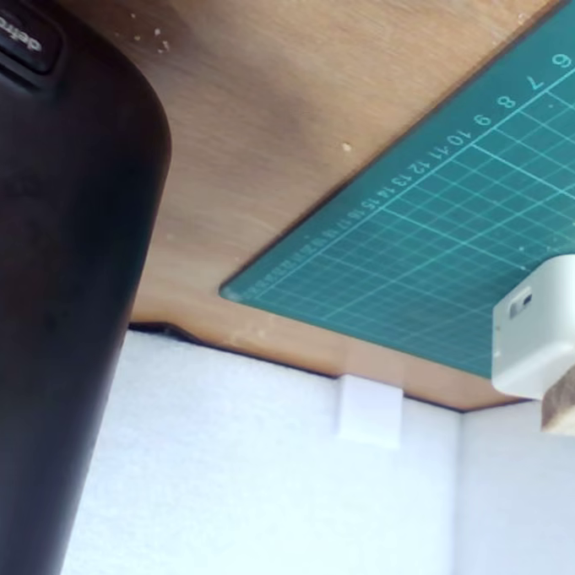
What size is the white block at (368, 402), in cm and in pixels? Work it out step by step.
Actual size ~ 6.4 cm
Edges: (367, 443), (370, 380)
Size in pixels = sqrt((370 - 367)**2 + (443 - 380)**2) = 63 px
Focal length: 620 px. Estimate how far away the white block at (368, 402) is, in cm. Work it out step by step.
Depth = focal length * actual size / size in pixels = 620 * 6.4 / 63 = 63.0 cm
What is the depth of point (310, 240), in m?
0.381
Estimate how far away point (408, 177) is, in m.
0.309
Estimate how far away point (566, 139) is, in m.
0.269
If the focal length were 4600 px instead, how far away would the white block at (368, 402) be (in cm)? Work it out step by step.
Depth = focal length * actual size / size in pixels = 4600 * 6.4 / 63 = 467.3 cm
